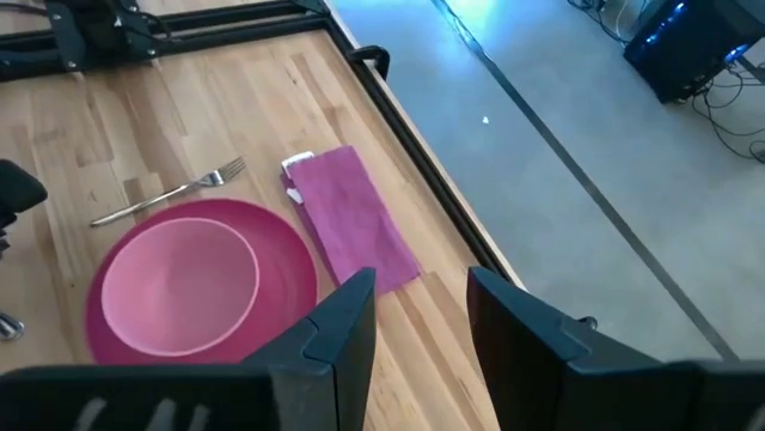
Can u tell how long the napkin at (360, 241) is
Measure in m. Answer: 0.230 m, roughly.
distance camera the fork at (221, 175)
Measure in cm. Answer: The camera is 56.6 cm from the fork at (221, 175).
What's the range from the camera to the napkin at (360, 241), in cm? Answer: I'd say 55.6 cm.
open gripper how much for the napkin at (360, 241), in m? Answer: My estimate is 0.117 m.
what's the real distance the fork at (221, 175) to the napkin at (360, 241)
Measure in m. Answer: I'd say 0.225 m.
